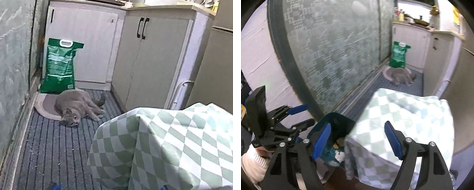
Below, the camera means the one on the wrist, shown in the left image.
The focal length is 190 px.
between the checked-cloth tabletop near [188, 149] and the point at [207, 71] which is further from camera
point at [207, 71]

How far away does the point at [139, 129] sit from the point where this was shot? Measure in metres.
0.287

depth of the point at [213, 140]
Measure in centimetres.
29.1

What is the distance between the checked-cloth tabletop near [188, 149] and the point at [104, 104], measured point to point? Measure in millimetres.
1181

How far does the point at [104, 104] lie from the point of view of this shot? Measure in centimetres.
140.3

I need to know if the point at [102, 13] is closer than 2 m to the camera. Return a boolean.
true

